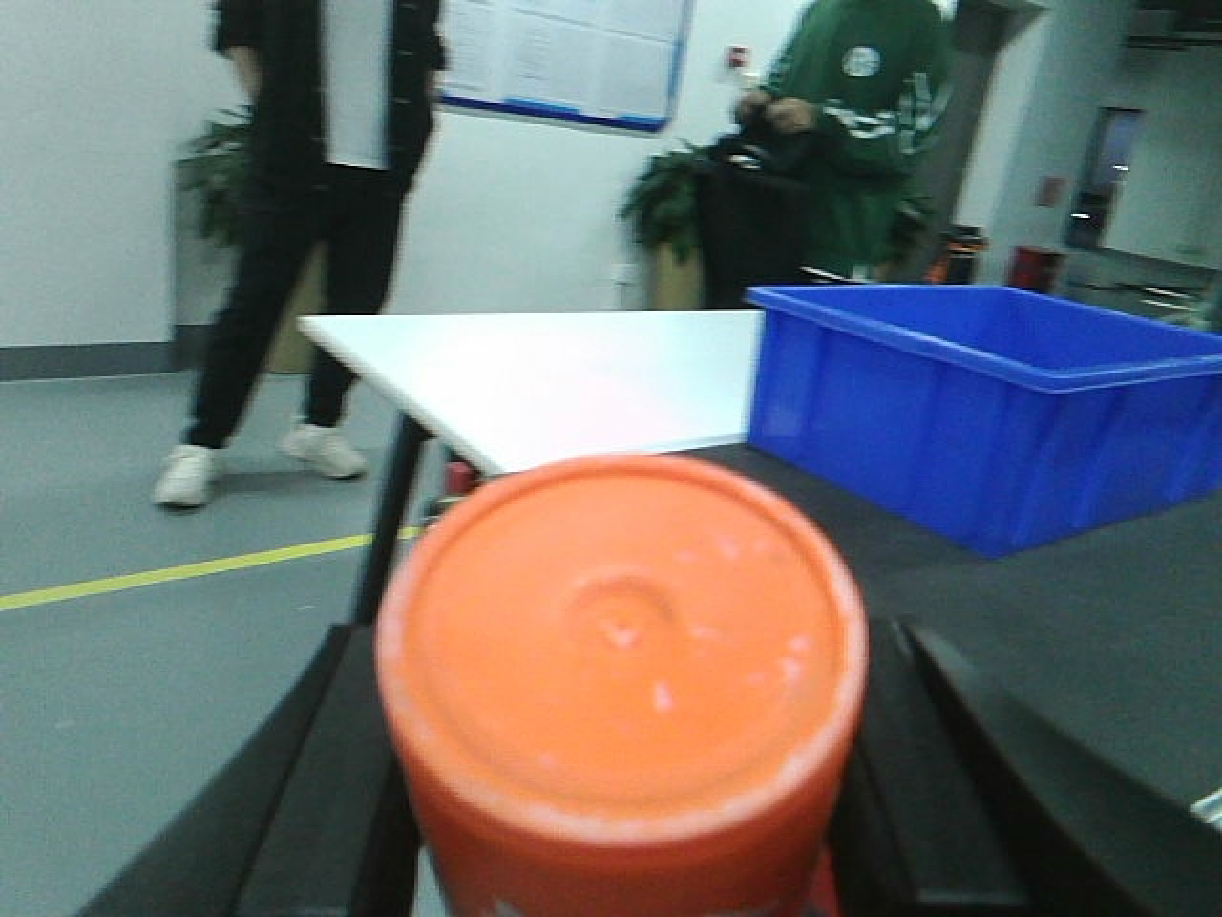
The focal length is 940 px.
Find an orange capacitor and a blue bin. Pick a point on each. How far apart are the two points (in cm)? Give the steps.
Orange capacitor: at (623, 661), depth ≈ 8.6 cm
Blue bin: at (993, 400), depth ≈ 82.7 cm
Offset across the image ≈ 34.0 cm
Depth offset = 82.7 - 8.6 = 74.1 cm
Distance = sqrt(offset across the image^2 + depth offset^2) = sqrt(34.0^2 + 74.1^2) = 81.5 cm
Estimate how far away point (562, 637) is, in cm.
8.8
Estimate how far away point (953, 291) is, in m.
1.215
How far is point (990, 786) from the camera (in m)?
0.082
